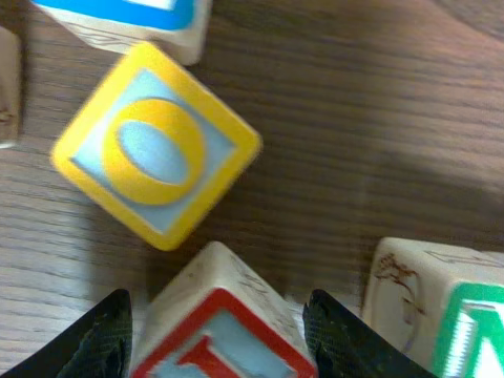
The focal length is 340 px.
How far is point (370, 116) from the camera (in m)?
0.094
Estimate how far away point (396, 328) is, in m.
0.085
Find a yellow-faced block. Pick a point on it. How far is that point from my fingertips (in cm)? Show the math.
Where the fingertips would meet: pixel (212, 310), depth ~ 9.5 cm
Yellow-faced block: pixel (155, 147), depth ~ 6.4 cm
Forward = object depth - fingertip depth = 6.4 - 9.5 = -3.1 cm
Right of the fingertips ~ -1.0 cm
Down from the fingertips ~ -4.2 cm
Distance = sqrt(forward**2 + right**2 + down**2) = sqrt((-3.1)**2 + (-1.0)**2 + (-4.2)**2) = 5.3 cm
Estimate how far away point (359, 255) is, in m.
0.100
